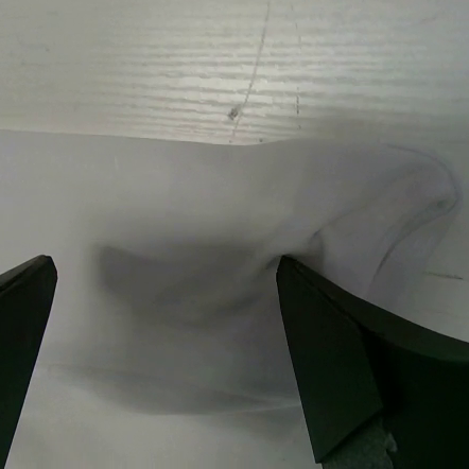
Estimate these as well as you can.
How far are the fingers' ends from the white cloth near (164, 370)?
2.4 inches.
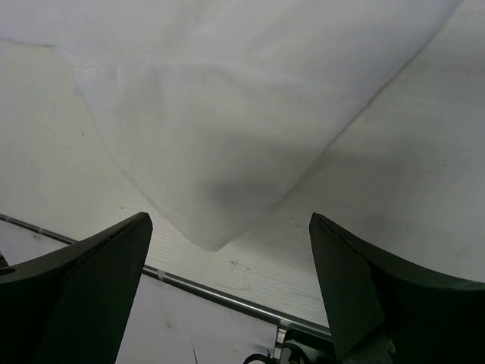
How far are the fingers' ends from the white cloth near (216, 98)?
2.8 inches.
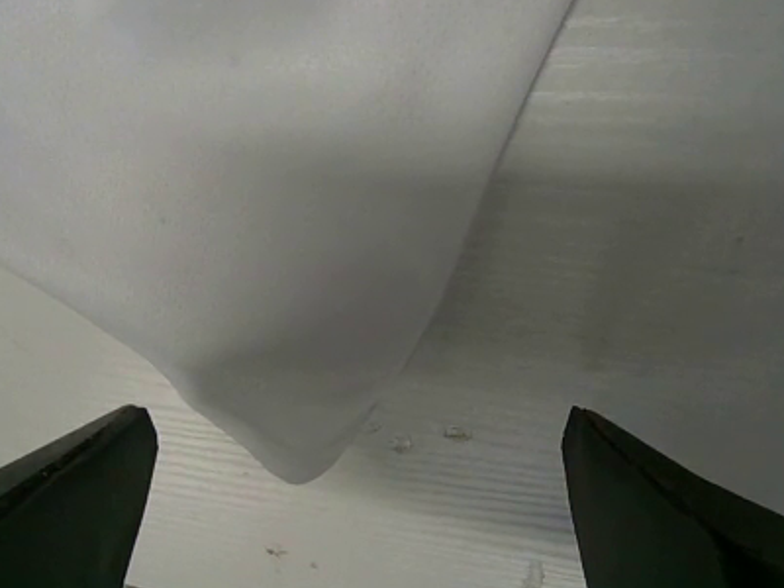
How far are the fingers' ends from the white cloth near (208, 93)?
2.7 inches.
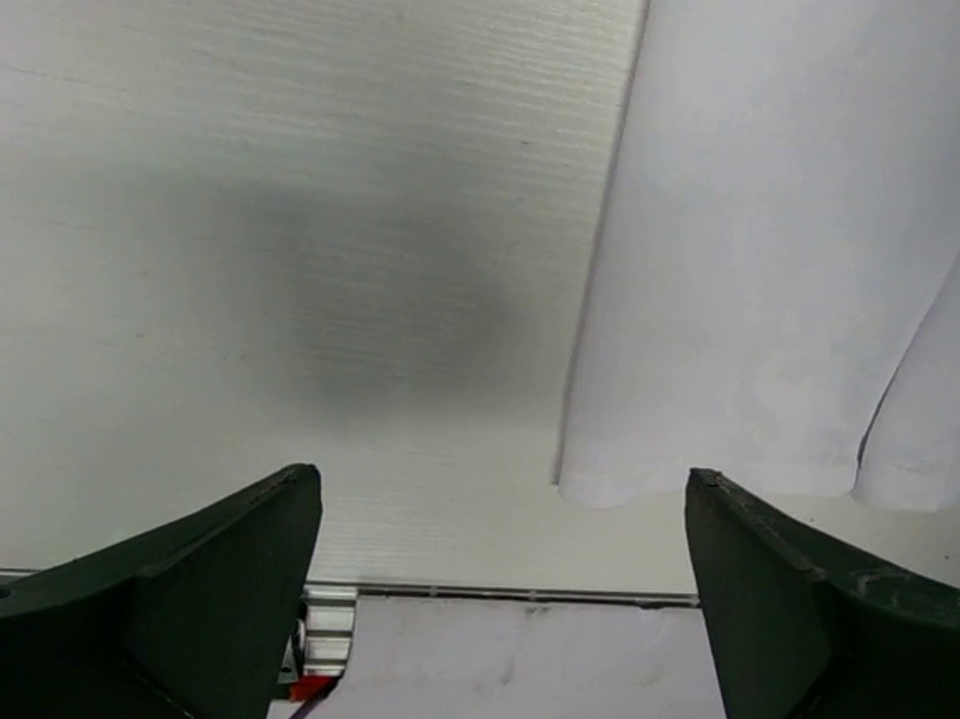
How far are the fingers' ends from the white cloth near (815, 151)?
6.0 inches.
